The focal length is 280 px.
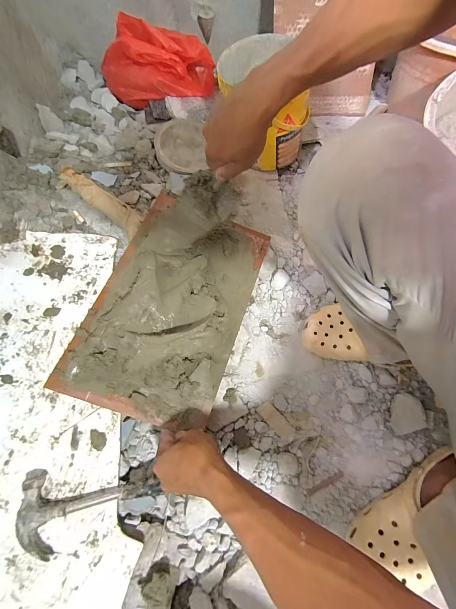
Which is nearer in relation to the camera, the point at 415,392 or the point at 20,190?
the point at 415,392

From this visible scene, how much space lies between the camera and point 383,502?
45.0 centimetres

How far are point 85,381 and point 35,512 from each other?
0.17 m

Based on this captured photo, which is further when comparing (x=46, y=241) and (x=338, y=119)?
(x=338, y=119)

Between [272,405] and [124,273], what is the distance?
1.204ft

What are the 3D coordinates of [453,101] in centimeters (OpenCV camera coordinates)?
(49.4, -44.4, 51.2)

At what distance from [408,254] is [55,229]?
0.60 metres

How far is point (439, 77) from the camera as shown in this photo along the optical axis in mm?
518

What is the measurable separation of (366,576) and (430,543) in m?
0.23

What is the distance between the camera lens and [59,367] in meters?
0.47

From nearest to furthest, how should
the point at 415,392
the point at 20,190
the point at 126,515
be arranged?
1. the point at 126,515
2. the point at 415,392
3. the point at 20,190

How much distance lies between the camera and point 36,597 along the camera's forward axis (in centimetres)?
41.7

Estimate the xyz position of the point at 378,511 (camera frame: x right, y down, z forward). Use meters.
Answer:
(0.245, 0.327, 0.448)

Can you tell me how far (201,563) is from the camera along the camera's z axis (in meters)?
0.47

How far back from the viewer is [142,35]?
60.1cm

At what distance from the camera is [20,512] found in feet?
1.36

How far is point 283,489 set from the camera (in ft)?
1.62

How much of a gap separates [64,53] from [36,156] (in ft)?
1.39

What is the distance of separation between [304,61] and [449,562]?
57.9 centimetres

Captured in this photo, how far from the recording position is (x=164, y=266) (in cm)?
52.9

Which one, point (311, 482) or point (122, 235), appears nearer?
point (311, 482)

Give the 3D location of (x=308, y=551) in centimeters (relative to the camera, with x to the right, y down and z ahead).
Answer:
(7.0, 20.2, 24.2)

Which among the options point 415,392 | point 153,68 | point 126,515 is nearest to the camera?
point 126,515
